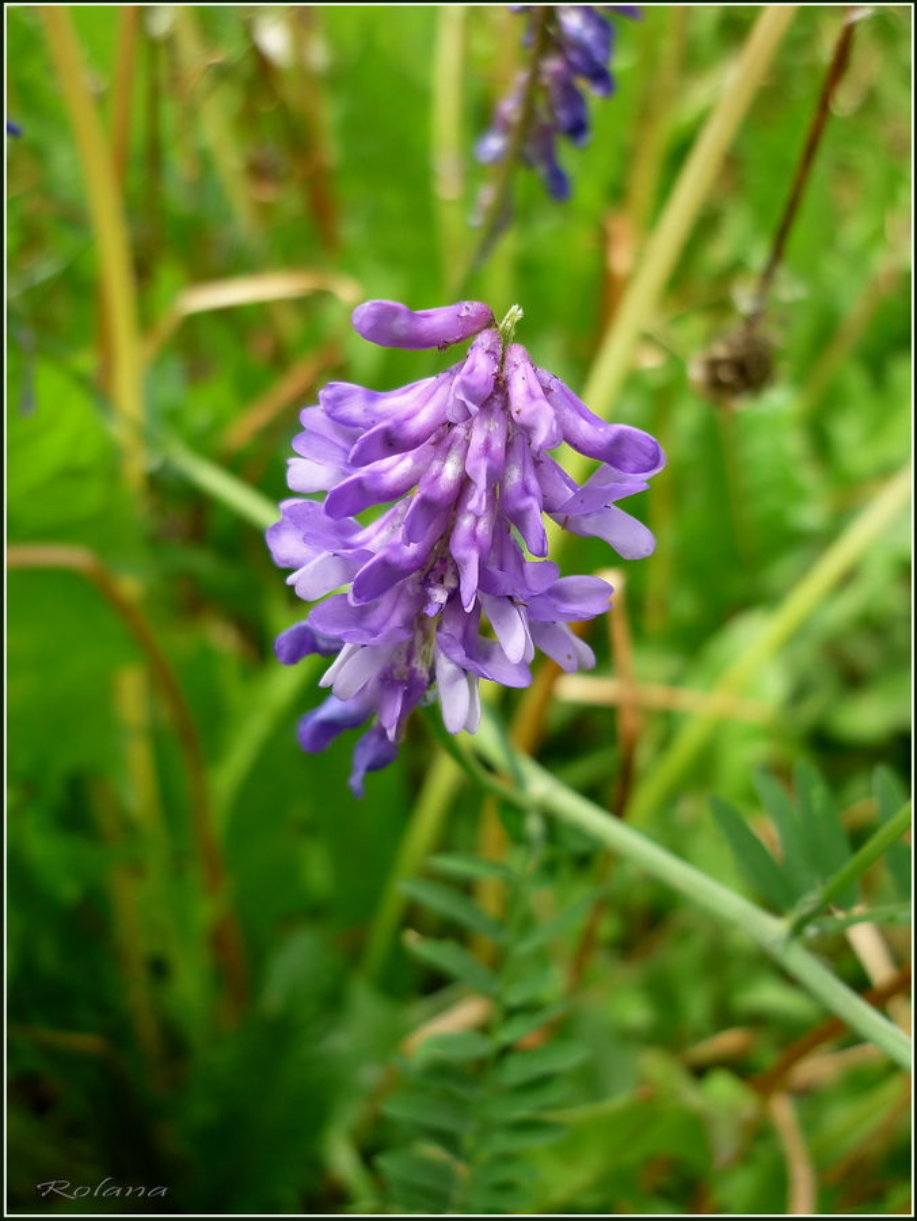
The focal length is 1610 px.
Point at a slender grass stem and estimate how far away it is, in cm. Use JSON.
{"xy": [186, 744], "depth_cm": 16.8}
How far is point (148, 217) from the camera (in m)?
0.206
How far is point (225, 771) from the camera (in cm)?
18.5
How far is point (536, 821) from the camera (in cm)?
14.4
